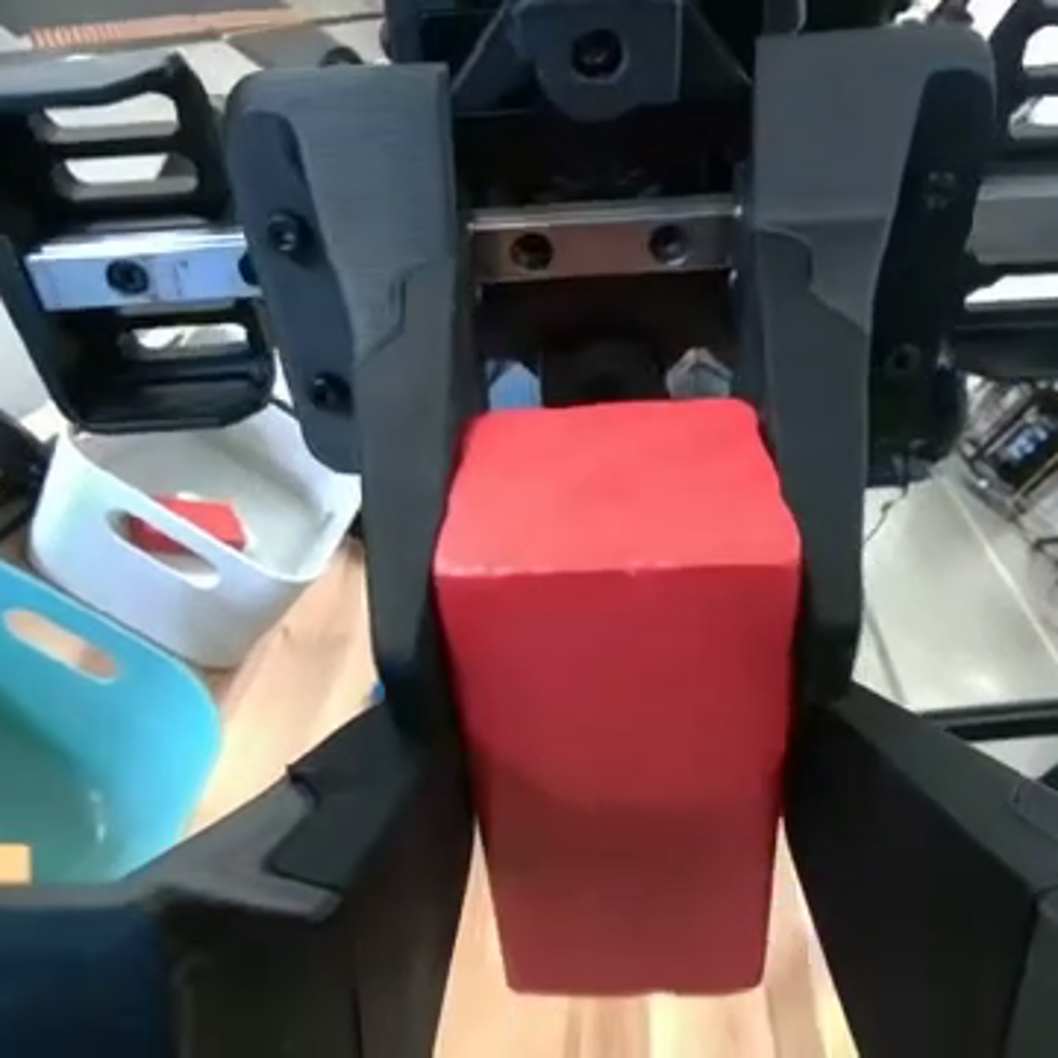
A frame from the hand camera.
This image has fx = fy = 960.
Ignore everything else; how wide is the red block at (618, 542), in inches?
1.2

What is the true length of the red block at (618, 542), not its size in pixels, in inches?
2.7

